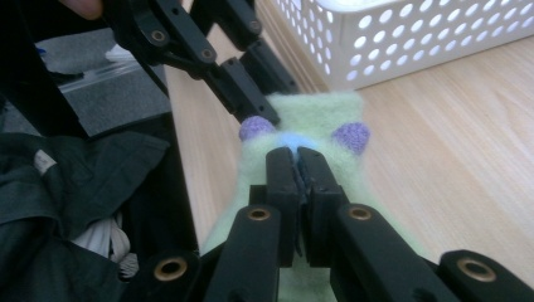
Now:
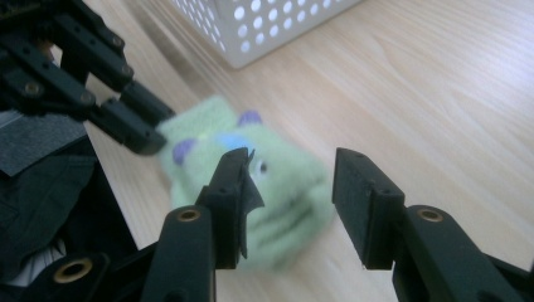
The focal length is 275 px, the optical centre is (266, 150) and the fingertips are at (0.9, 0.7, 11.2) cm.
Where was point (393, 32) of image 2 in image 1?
[521, 92]
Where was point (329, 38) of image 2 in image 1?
[441, 84]
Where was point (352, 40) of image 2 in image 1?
[468, 92]
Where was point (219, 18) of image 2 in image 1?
[339, 42]
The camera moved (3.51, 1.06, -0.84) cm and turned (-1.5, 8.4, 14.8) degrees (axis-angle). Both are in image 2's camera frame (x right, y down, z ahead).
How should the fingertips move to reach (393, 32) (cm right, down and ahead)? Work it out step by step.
Same point in image 1: (521, 92)
Lens distortion: small
With the camera's turn undone = (521, 92) rotated by (1.5, -8.4, -14.8) degrees = (436, 39)
Shift in x = 436 − 393 = 43 px
Pixels from centre = 436 − 266 = 170 px
Depth = (focal length × move right − pixels from centre × move ahead) / shift = (275 × 3.51 − 170 × (-0.84)) / 43 = (965.25 − (-142.8)) / 43 = 1108.05 / 43 = 25.8 cm
Right of the camera ≈ 12.0 cm
Down from the camera ≈ -11.3 cm
Offset = (right, down, depth) − fingertips = (12.0, -11.3, 25.8) − (0.9, 0.7, 11.2) = (11.1, -12.0, 14.6) cm
Would closing now pinch that exact spot? no
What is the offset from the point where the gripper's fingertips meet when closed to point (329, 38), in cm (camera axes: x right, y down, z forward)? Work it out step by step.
Same point in image 1: (441, 84)
Lens distortion: small
With the camera's turn undone = (441, 84) rotated by (1.5, -8.4, -14.8) degrees = (369, 46)
Shift in x = 369 − 329 = 40 px
Pixels from centre = 369 − 266 = 103 px
Depth = (focal length × move right − pixels from centre × move ahead) / shift = (275 × 3.51 − 103 × (-0.84)) / 40 = (965.25 − (-86.52)) / 40 = 1051.77 / 40 = 26.3 cm
Right of the camera = (x − centre x) × depth / focal length = (329 − 266) × 26.3 / 275 = 6.0 cm
Down from the camera = (y − centre y) × depth / focal length = (38 − 150) × 26.3 / 275 = -10.7 cm
Offset = (right, down, depth) − fingertips = (6.0, -10.7, 26.3) − (0.9, 0.7, 11.2) = (5.1, -11.4, 15.1) cm
Would closing now pinch that exact spot? no
